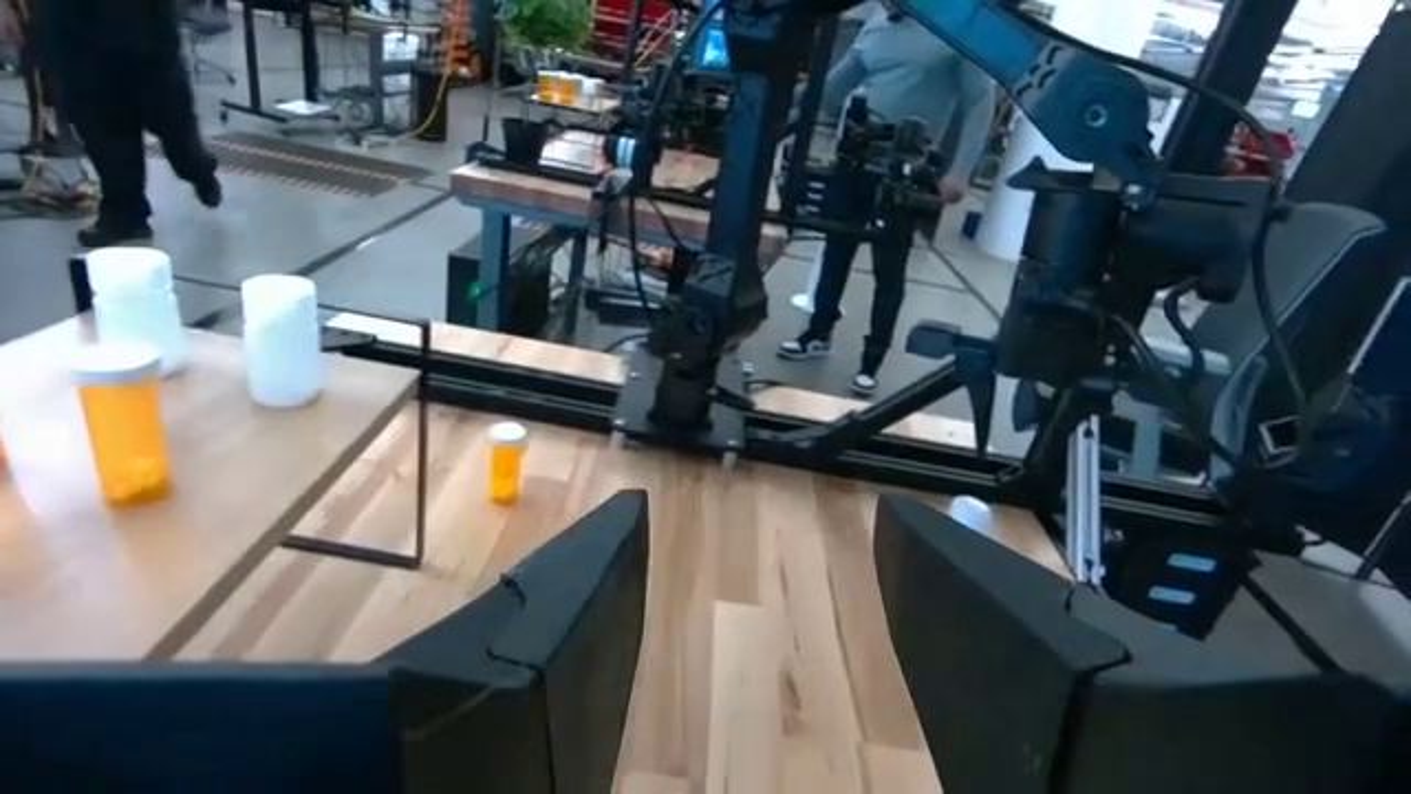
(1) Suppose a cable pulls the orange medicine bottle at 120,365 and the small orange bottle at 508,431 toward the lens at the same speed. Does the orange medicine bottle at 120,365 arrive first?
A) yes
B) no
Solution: A)
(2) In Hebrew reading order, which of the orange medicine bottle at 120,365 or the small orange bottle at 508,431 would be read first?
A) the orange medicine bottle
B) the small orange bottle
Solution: B)
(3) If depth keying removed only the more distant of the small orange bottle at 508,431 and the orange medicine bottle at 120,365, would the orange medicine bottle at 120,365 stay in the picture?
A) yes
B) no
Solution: A)
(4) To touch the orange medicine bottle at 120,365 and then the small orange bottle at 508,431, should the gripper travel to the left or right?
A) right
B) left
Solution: A)
